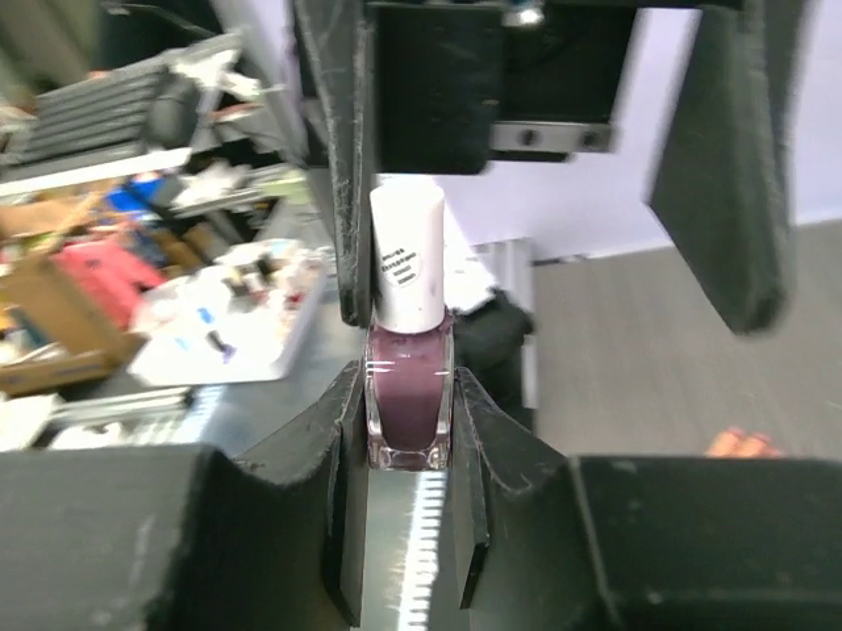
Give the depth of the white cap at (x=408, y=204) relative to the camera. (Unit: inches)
about 4.0 in
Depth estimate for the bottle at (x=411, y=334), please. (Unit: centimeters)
about 11.1 cm
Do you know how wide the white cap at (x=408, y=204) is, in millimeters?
about 14 mm
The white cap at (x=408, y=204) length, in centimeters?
about 3.2 cm
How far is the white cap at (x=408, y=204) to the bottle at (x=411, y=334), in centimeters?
about 2.8 cm
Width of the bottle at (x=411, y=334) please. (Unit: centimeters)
about 1.8 cm
